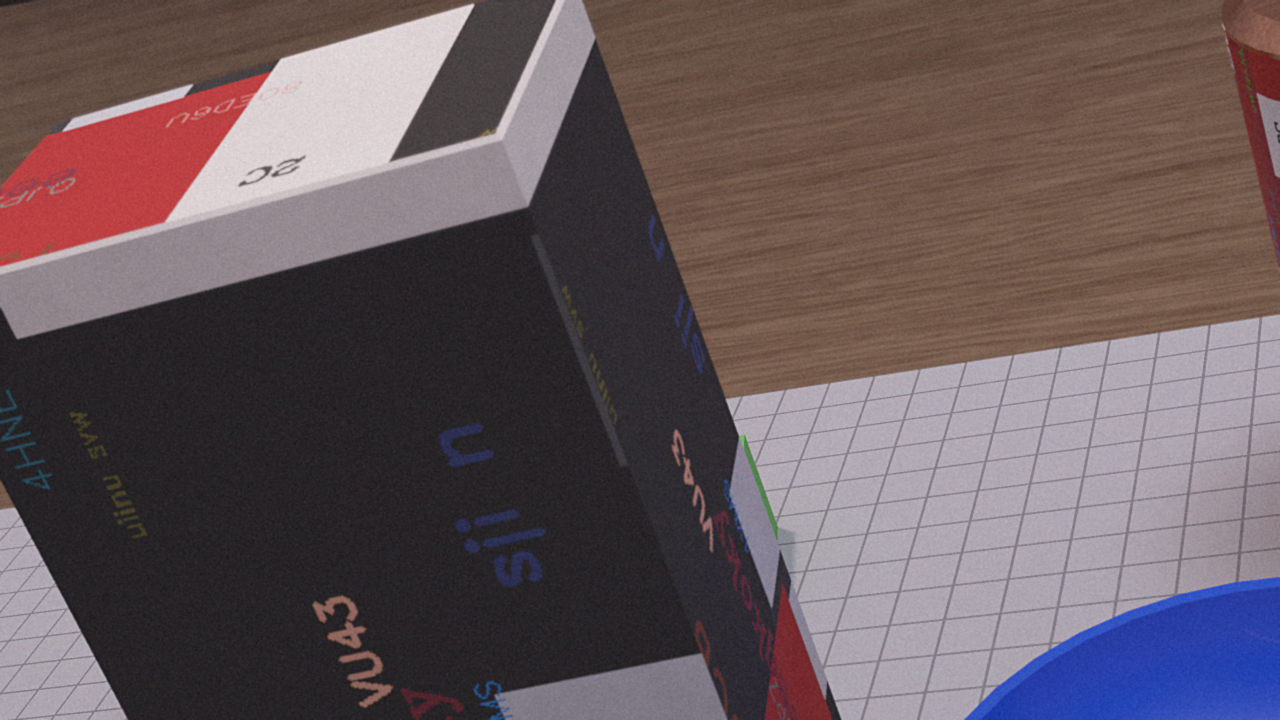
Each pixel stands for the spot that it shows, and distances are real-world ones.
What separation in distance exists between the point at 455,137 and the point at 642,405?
0.06 meters

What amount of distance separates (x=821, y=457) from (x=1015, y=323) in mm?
1860

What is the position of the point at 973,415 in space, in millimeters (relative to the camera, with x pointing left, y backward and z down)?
(-79, -539, 13)

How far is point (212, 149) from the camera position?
1.147 ft

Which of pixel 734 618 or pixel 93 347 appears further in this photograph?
pixel 734 618

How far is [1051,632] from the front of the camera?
1.493 ft

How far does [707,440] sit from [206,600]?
3.41 inches

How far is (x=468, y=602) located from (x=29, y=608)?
29.8 centimetres

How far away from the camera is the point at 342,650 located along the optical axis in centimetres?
35.9

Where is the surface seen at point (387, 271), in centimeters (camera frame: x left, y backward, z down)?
(3.6, -32.5, -1.3)

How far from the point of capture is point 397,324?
0.33m

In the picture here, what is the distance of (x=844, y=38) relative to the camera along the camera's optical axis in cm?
328.7

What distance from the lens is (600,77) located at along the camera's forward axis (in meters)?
0.37

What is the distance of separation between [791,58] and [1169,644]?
2.92 metres

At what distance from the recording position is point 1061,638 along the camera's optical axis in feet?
1.48

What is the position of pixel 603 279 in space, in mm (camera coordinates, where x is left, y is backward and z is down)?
(5, -345, -12)

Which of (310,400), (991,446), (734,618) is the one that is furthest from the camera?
(991,446)

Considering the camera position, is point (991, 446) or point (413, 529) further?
point (991, 446)

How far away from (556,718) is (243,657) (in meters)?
0.05

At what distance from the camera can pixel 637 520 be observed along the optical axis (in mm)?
340

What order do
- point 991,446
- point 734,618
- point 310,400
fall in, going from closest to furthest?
1. point 310,400
2. point 734,618
3. point 991,446

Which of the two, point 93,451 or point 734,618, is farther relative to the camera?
point 734,618

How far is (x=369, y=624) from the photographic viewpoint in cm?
35.6
